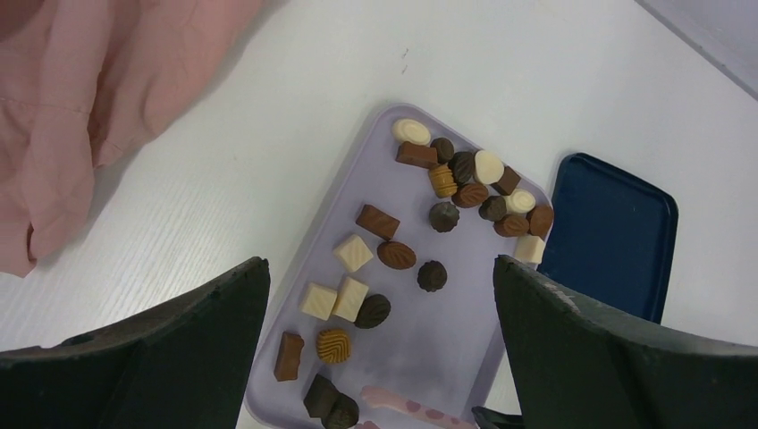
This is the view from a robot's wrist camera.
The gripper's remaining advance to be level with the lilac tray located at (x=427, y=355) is 5.0 cm.
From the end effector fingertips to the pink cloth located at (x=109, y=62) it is 24.9 cm.
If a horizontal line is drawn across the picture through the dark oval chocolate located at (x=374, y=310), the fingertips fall above it.
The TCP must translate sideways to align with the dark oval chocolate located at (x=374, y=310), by 0.7 cm left.
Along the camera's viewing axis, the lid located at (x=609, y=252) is 44.9 cm out.
